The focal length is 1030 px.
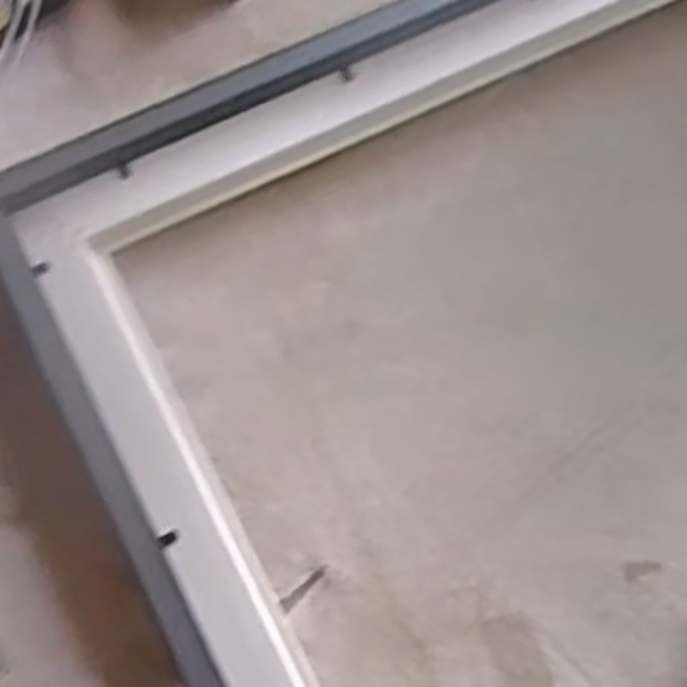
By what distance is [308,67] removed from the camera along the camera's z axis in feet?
1.468

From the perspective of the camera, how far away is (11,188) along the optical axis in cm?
41.0

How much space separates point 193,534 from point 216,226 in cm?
13.4

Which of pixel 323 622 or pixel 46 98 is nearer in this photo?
pixel 323 622

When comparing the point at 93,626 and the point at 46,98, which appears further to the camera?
the point at 46,98

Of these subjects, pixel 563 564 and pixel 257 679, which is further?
pixel 563 564

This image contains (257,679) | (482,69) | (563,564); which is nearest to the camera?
(257,679)

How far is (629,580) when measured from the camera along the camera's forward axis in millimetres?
423

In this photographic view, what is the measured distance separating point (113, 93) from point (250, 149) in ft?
0.246

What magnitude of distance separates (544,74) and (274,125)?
0.128m

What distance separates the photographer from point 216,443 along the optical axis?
1.359 ft

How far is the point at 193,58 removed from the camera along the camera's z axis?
475 mm

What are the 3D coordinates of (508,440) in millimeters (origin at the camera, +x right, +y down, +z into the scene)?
(67, 40, 439)

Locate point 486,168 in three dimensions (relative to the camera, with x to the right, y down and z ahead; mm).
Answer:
(62, -78, 471)

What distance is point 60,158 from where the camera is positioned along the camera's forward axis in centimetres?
41.7

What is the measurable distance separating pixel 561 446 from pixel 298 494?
11.2 cm

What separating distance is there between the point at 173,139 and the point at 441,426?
0.165 m

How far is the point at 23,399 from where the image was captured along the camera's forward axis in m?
0.406

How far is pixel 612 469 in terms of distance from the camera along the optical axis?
1.438 feet

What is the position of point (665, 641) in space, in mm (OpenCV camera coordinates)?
(125, 117, 418)

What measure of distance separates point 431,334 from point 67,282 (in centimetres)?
15.6

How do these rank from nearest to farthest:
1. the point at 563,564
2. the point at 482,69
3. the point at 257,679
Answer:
the point at 257,679 → the point at 563,564 → the point at 482,69

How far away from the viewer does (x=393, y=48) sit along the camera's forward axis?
457 millimetres
